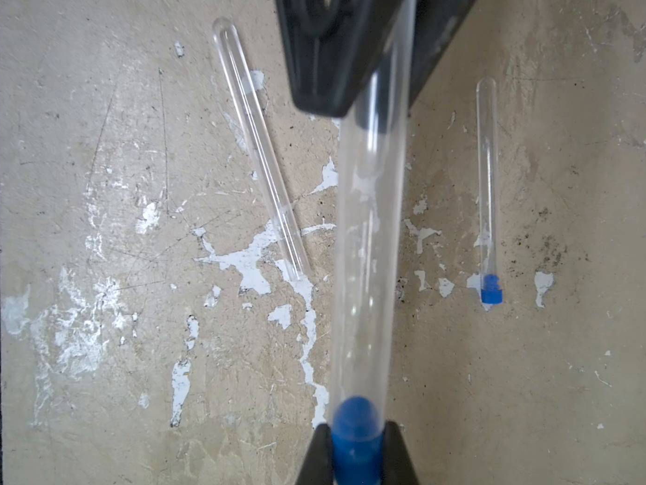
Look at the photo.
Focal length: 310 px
The blue stopper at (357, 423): which way does the tube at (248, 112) have to move to get there, right or left?
Right.
Which vertical direction in image space increases the gripper's clearance from the tube?
Down.
To reach where the blue stopper sits, must the tube move closer to the camera or farther from the camera?
Closer.
